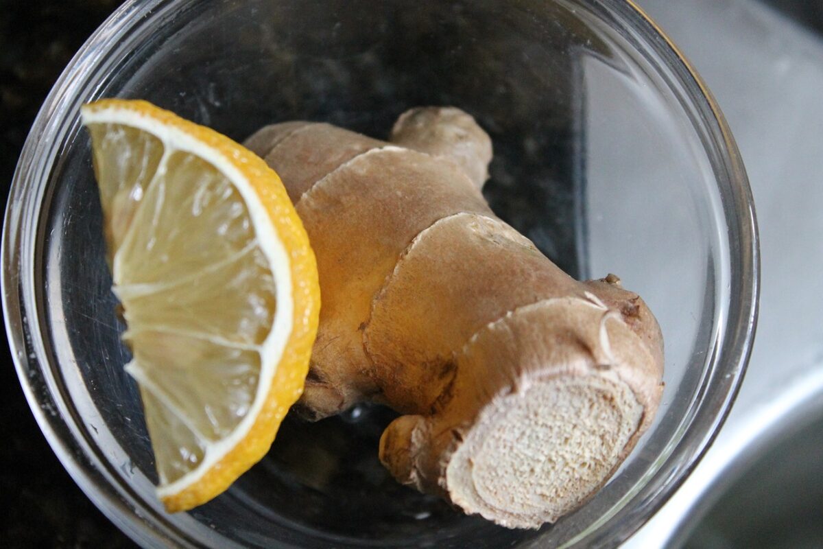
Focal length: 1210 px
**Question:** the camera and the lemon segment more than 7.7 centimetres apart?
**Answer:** yes

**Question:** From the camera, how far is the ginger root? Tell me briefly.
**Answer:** 17.0 centimetres, roughly.

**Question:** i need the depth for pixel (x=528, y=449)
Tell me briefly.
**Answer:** 16.8 centimetres or so.

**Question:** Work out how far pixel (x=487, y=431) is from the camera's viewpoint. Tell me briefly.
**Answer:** About 16.4 centimetres.

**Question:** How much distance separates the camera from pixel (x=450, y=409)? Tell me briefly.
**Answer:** Around 16.7 centimetres.

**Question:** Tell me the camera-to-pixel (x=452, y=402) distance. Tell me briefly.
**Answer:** Depth: 16.7 centimetres.

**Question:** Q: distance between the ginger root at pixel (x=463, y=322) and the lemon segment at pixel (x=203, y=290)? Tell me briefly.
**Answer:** Around 3.8 centimetres, point to point.

